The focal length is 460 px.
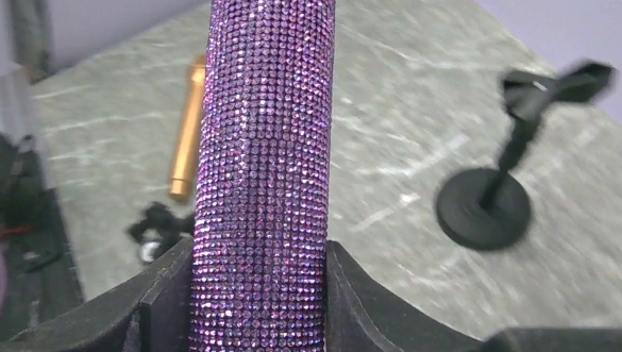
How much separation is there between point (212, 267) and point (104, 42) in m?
0.82

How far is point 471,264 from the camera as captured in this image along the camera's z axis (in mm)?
540

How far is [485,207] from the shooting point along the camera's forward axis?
1.815 ft

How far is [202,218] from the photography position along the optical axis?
0.13 meters

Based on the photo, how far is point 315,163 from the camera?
0.13m

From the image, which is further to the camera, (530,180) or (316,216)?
(530,180)

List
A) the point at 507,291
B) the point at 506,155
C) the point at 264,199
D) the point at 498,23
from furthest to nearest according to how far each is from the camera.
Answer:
the point at 498,23, the point at 507,291, the point at 506,155, the point at 264,199

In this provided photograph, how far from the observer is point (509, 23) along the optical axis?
0.72 metres

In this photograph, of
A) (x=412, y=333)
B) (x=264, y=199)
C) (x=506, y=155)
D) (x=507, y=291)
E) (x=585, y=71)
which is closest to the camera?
(x=412, y=333)

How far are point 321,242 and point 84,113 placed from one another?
70.4 cm

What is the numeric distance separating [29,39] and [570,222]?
56.7 cm

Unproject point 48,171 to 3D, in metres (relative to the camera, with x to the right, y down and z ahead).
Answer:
(-0.395, -0.007, 0.663)

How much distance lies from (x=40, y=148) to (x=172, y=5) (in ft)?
1.13

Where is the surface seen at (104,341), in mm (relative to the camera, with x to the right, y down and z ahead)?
(-31, 25, 67)

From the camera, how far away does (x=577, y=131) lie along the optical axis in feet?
2.03

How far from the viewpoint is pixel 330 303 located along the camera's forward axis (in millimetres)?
113

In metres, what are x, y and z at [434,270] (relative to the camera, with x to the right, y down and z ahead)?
(0.141, 0.109, 0.539)

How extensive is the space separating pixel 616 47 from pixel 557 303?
319 millimetres

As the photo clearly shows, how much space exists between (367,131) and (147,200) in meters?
0.32

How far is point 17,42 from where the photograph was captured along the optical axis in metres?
0.26

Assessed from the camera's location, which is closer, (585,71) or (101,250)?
(585,71)

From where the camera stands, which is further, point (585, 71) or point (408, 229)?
point (408, 229)

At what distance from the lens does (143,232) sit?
58.5cm
